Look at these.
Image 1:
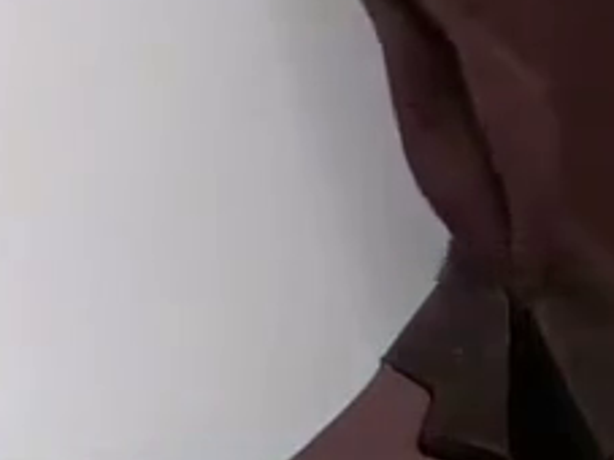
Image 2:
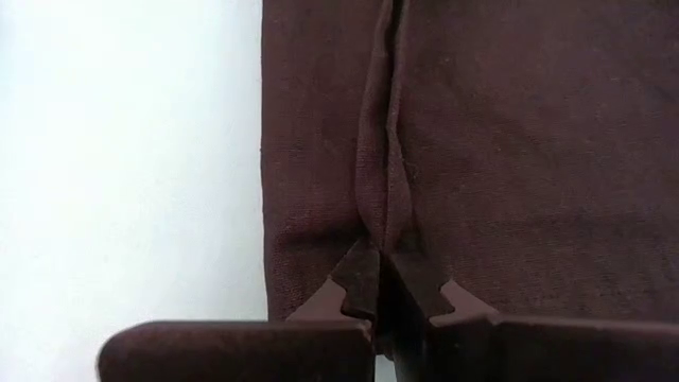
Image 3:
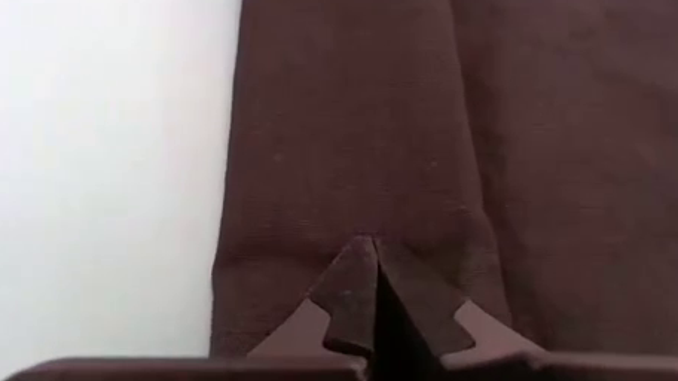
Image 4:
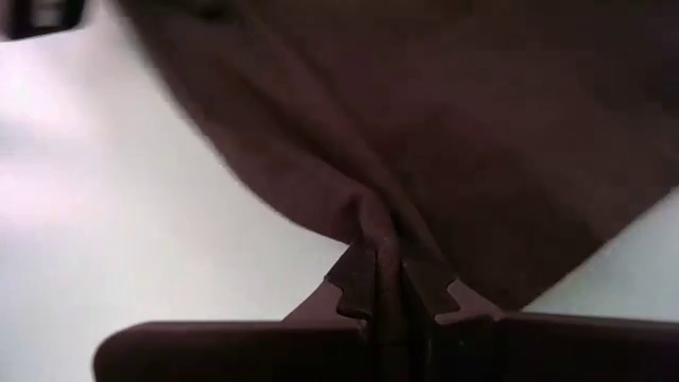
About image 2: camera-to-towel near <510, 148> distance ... 134 millimetres
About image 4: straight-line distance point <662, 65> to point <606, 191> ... 53 millimetres
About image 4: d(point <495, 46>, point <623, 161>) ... 68 millimetres
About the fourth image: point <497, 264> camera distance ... 131 millimetres
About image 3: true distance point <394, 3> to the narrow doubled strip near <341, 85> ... 37 millimetres
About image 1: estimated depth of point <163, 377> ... 200 millimetres
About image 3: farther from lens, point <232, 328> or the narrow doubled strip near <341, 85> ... the narrow doubled strip near <341, 85>
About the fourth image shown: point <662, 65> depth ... 129 millimetres
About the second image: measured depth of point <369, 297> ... 67 millimetres
